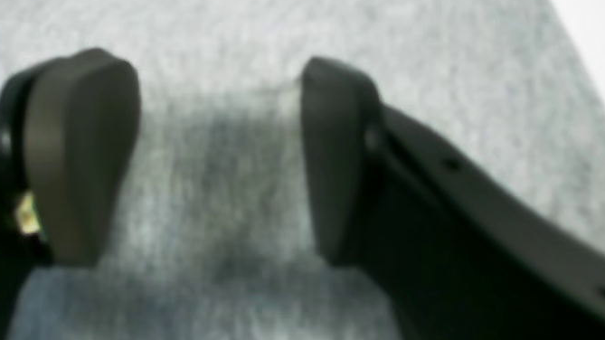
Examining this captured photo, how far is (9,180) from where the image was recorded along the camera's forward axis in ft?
0.236

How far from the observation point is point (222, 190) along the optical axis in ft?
0.364

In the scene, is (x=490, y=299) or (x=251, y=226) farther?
(x=251, y=226)

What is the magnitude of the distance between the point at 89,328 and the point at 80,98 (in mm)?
55

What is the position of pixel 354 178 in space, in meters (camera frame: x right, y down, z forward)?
(0.008, 0.001, 0.086)

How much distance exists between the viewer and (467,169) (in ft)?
0.266

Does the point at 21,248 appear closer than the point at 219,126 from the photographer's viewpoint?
Yes

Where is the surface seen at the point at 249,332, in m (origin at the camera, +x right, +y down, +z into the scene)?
(-0.012, 0.034, 0.109)

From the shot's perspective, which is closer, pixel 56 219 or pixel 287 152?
pixel 56 219

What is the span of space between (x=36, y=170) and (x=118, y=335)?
0.161 feet

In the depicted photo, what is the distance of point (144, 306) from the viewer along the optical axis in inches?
4.21

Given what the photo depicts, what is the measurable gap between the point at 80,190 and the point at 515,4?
10.4cm

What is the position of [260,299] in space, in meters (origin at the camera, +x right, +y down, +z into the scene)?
(-0.010, 0.028, 0.110)

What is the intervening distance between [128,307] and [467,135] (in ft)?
0.273

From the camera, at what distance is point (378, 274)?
0.090 m

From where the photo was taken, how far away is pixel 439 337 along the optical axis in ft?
0.259

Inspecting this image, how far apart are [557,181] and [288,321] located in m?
0.065

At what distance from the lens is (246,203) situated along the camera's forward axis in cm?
11.1

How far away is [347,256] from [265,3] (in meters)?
0.061

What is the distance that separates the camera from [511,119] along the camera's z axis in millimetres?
119

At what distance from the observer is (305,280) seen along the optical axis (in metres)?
0.111
